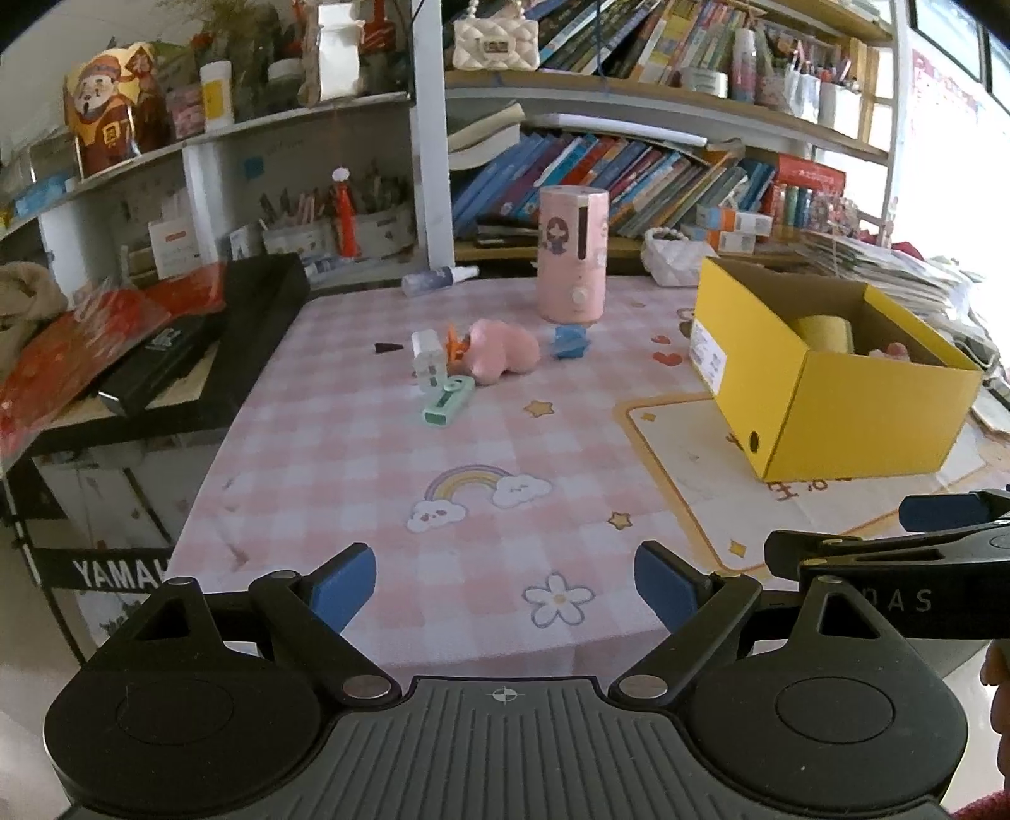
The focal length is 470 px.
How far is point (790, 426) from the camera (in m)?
0.303
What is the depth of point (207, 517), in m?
0.313
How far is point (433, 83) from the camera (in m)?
0.522
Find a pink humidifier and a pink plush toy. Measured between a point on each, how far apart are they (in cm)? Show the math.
Pink humidifier: at (573, 214), depth ~ 48.7 cm
Pink plush toy: at (499, 345), depth ~ 44.7 cm
Offset in the image plane ~ 18.2 cm
Depth offset = 48.7 - 44.7 = 4.0 cm
Total distance = sqrt(offset in the image plane**2 + depth offset**2) = sqrt(18.2**2 + 4.0**2) = 18.6 cm
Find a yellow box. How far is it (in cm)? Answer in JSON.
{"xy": [808, 414], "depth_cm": 29.6}
